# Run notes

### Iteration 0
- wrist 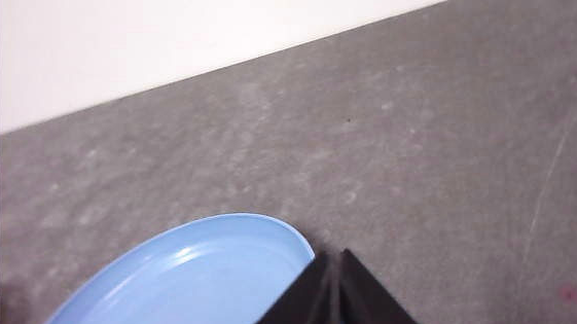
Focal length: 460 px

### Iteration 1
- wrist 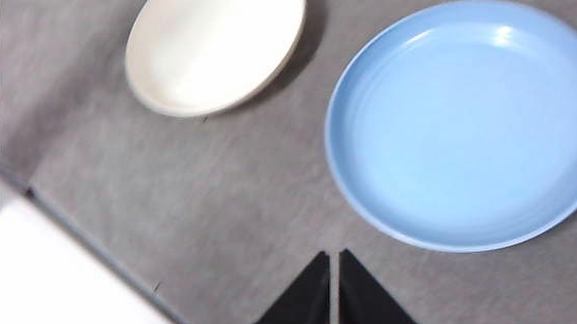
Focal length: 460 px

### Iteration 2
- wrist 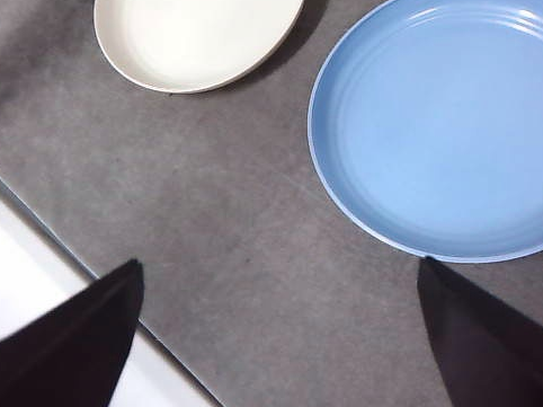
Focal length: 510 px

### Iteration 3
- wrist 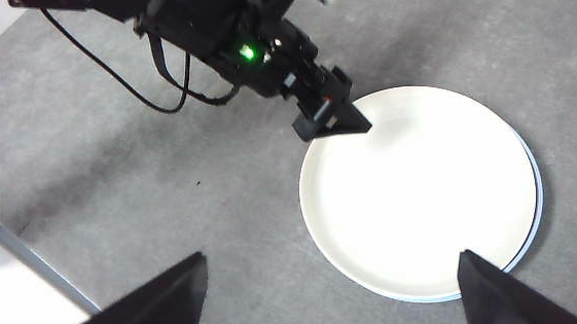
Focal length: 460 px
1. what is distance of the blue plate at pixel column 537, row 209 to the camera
The blue plate at pixel column 537, row 209 sits about 39.4cm away.
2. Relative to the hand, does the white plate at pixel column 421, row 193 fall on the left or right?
My answer: right.
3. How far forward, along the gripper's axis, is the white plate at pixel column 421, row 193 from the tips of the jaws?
Looks like 28.7cm.
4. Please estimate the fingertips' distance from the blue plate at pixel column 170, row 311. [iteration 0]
My estimate: 23.8cm.
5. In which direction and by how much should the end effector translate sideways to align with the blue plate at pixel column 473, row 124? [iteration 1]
Around 10.7cm to the right.
